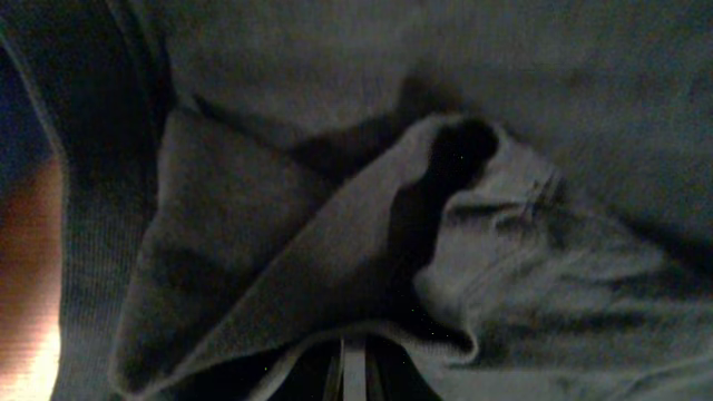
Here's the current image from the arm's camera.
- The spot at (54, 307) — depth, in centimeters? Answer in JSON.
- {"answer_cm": 9.6}
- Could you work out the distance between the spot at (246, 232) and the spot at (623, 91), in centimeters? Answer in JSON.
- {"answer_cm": 10.5}
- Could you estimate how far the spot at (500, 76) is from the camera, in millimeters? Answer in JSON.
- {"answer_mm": 91}
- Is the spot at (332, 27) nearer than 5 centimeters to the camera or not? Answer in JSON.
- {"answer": false}
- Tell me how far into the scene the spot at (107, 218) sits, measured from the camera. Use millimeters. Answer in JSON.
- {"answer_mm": 92}
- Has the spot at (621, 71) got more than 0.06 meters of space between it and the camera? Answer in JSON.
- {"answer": true}
